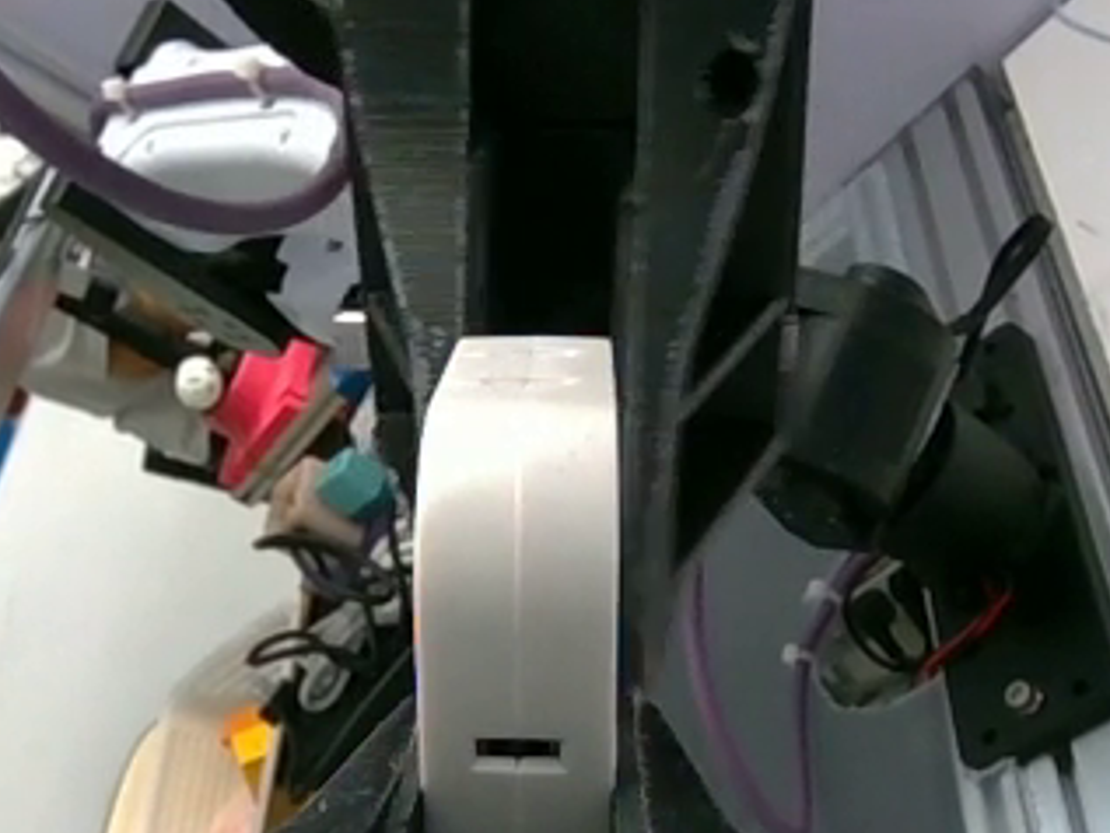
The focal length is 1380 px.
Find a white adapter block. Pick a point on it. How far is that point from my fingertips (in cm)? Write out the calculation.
Where the fingertips would meet: at (531, 724), depth: about 14.9 cm
White adapter block: at (519, 505), depth: about 11.3 cm
Forward = object depth - fingertip depth = 11.3 - 14.9 = -3.6 cm
Right of the fingertips: about 0.0 cm
Down from the fingertips: about -2.2 cm
Total distance = sqrt(forward^2 + right^2 + down^2) = sqrt((-3.6)^2 + 0.0^2 + (-2.2)^2) = 4.2 cm
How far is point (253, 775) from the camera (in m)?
1.448
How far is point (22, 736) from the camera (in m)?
1.945
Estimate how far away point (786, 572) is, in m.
0.666
